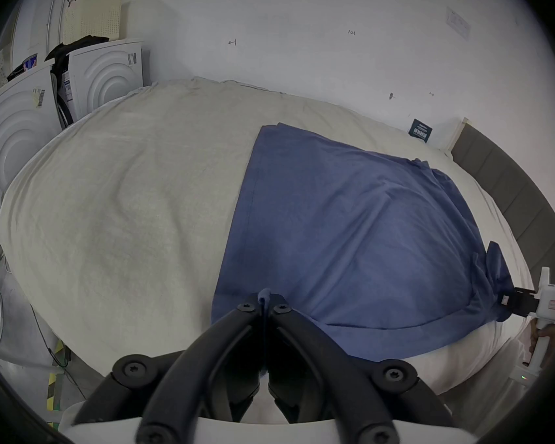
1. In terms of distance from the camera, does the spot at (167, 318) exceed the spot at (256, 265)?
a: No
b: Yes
a
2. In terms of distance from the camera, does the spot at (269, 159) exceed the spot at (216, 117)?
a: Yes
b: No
b
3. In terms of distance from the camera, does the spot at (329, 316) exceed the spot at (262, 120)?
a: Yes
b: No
b
